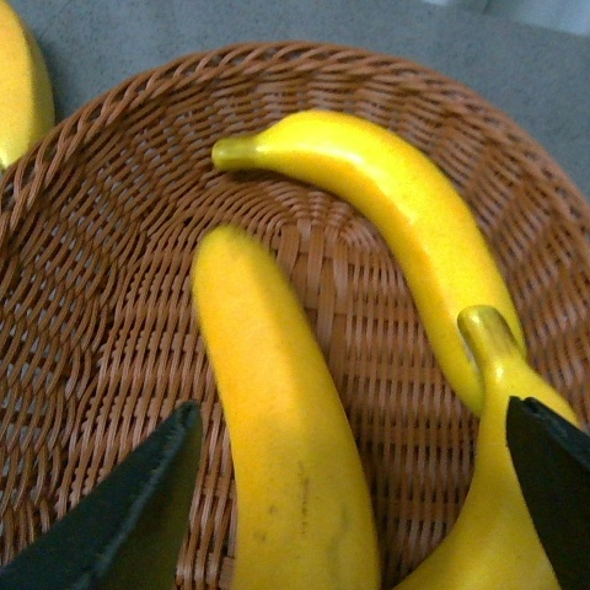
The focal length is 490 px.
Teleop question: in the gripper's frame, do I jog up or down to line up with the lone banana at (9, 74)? Shift up.
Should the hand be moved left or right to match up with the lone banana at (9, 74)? Easy: left.
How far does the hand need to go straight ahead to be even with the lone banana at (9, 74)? Around 0.213 meters forward.
